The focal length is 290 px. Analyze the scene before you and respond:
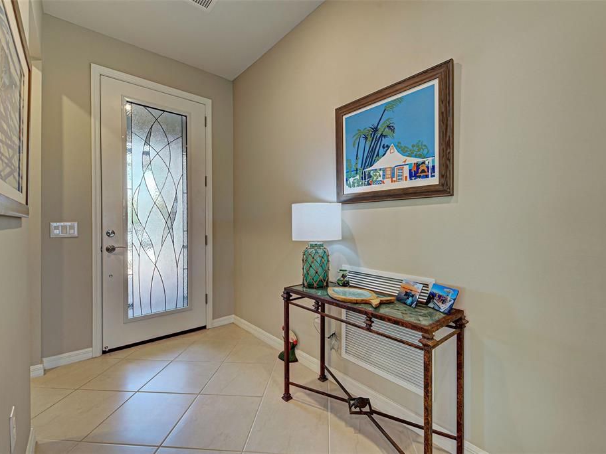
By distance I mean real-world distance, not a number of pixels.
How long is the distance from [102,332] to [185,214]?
1.24 meters

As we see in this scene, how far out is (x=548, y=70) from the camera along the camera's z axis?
1143mm

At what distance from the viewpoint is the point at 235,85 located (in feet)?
10.6

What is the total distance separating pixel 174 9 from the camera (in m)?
2.22

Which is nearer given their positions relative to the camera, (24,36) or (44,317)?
(24,36)

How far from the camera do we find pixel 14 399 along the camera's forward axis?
110 cm

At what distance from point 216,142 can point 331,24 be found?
5.48 ft

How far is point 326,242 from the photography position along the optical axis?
2.13 m

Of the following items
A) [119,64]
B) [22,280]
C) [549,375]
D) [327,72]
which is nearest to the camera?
[549,375]

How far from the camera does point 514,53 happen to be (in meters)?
1.23

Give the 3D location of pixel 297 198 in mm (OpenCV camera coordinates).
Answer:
(-45, -237, 2375)

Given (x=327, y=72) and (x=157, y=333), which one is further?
(x=157, y=333)

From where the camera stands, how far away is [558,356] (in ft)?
3.69

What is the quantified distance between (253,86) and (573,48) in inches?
98.9

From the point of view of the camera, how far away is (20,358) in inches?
48.7

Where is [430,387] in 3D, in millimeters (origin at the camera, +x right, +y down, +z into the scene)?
(515, 645, 1160)

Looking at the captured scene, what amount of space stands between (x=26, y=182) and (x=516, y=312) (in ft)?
7.46

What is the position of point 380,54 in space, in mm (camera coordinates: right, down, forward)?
(470, -1047, 1747)

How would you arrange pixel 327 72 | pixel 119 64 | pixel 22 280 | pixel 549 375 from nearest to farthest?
1. pixel 549 375
2. pixel 22 280
3. pixel 327 72
4. pixel 119 64

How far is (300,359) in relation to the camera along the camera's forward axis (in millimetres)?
2356

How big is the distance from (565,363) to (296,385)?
141 centimetres

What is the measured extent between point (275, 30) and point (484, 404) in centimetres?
292

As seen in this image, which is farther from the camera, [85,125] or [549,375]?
[85,125]
